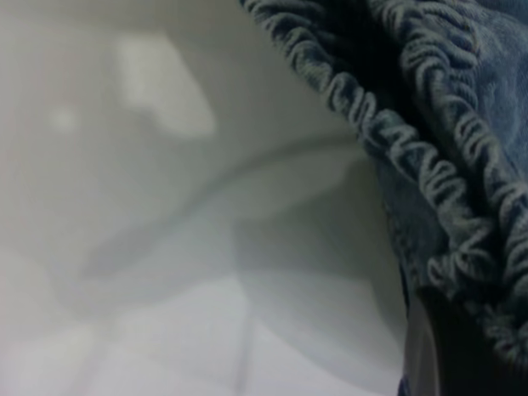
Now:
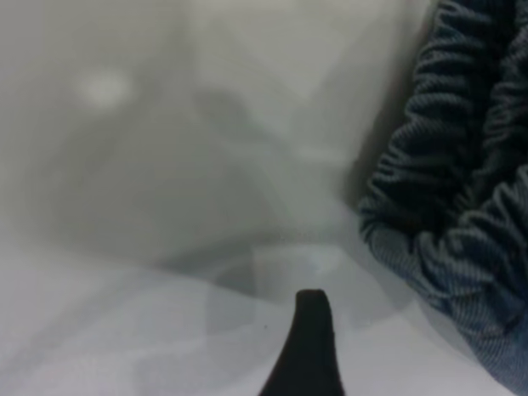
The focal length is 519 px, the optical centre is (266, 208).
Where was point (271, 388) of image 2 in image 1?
on the gripper
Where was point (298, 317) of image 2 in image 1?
on the gripper
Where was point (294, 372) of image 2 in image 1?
on the gripper
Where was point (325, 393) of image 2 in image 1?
on the gripper
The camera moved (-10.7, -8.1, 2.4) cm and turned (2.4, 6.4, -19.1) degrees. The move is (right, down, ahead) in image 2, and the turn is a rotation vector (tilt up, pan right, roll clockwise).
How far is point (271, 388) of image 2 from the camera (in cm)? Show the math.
Same point in image 1: it moves with the camera, so can't triangulate
Estimated depth: about 8.8 cm
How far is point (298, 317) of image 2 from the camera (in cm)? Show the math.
Same point in image 1: it moves with the camera, so can't triangulate
Estimated depth: about 11.0 cm
